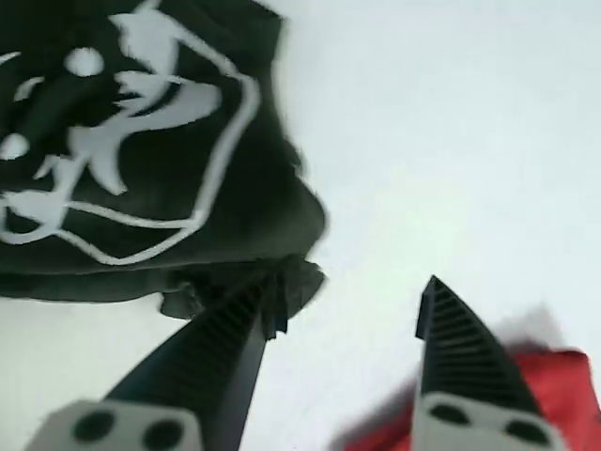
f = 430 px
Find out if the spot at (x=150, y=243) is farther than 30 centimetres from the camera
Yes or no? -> No
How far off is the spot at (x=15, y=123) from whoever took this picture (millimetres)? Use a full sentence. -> The spot at (x=15, y=123) lies at roughly 184 millimetres from the camera.
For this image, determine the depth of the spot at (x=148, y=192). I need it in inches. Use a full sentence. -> In camera coordinates, the spot at (x=148, y=192) has a depth of 6.5 inches.
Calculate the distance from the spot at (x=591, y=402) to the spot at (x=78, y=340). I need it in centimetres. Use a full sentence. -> A string stretched from the spot at (x=591, y=402) to the spot at (x=78, y=340) would measure 30.4 centimetres.
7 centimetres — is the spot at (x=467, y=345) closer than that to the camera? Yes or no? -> No
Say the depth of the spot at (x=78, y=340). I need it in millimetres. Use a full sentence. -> Measured from the camera, the spot at (x=78, y=340) is 217 millimetres away.
